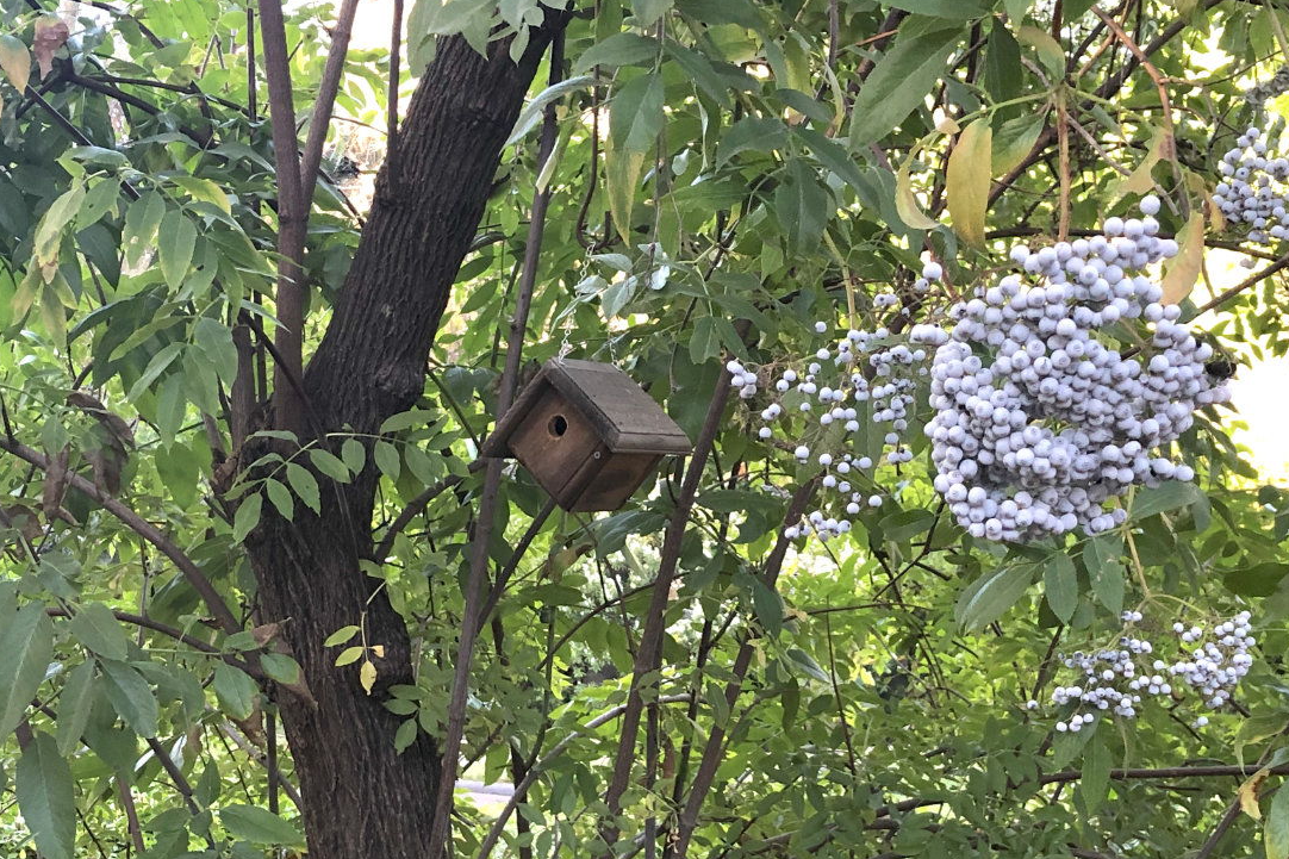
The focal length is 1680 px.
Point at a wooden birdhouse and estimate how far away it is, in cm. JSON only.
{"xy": [587, 435], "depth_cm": 165.7}
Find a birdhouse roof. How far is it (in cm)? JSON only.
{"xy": [597, 409], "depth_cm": 162.8}
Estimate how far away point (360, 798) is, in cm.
200.7
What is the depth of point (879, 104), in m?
1.18
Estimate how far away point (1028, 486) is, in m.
1.15
